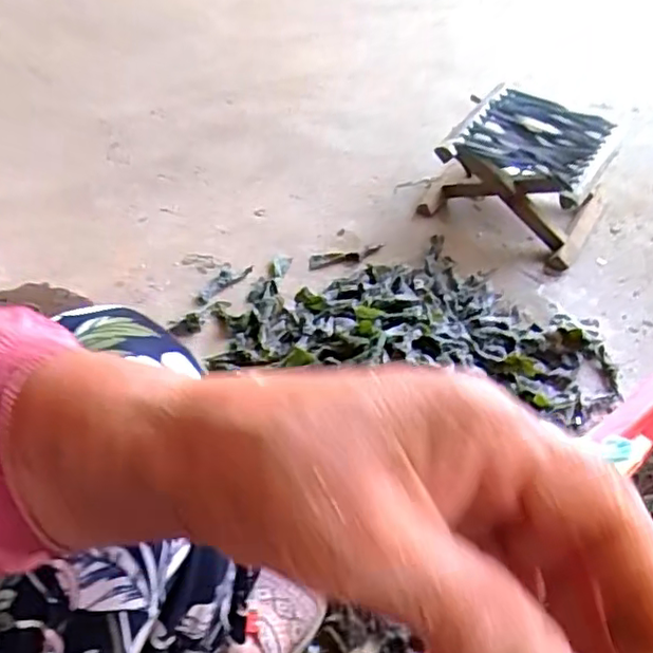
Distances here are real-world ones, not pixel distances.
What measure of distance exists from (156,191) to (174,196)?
0.031 m

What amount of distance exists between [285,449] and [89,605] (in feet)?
0.577

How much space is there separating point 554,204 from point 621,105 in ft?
1.694

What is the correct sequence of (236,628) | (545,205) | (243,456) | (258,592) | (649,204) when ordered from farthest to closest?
(649,204), (545,205), (258,592), (236,628), (243,456)

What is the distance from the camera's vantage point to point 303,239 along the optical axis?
1.018 m

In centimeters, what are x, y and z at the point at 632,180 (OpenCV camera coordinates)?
(55.4, -26.5, 117.7)

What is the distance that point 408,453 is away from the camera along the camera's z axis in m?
0.141

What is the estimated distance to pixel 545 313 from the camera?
92.3cm

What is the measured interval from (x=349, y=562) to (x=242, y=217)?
935mm

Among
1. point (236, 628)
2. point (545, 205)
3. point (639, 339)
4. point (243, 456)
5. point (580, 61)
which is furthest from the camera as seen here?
point (580, 61)

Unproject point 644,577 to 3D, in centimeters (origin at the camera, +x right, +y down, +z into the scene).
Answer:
(6.9, 5.4, 14.1)

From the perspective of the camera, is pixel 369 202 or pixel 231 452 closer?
pixel 231 452

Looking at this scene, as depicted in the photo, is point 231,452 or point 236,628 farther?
point 236,628

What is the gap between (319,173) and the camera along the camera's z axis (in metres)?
1.119

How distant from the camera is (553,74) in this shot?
1.362 metres

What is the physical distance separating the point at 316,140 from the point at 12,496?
107.0cm

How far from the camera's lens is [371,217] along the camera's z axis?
3.483ft

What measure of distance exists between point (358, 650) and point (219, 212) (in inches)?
27.27

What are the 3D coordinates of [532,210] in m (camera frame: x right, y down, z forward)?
(0.322, -0.181, 1.018)

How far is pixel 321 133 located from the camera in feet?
3.965

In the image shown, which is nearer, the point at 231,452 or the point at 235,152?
the point at 231,452

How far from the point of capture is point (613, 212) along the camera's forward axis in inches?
42.88

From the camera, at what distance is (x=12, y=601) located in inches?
9.84
